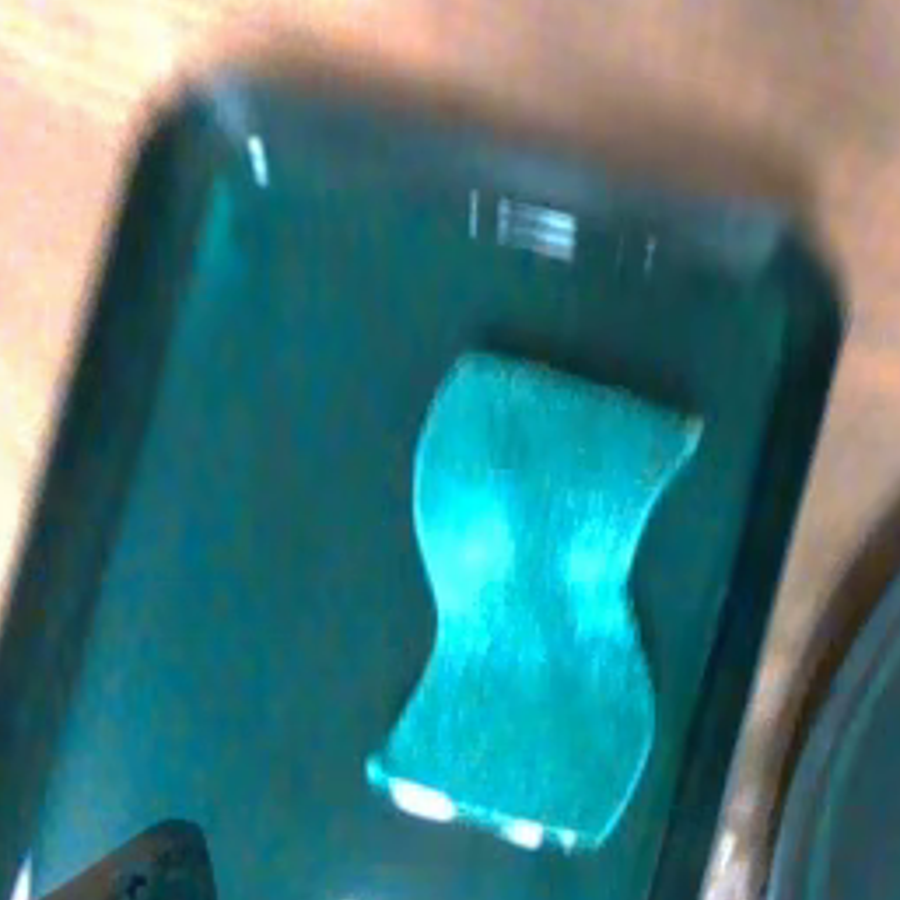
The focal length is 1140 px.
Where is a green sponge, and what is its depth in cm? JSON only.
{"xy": [548, 464], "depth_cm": 30.8}
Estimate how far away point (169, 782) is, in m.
0.321
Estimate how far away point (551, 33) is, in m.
0.341
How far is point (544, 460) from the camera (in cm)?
30.8
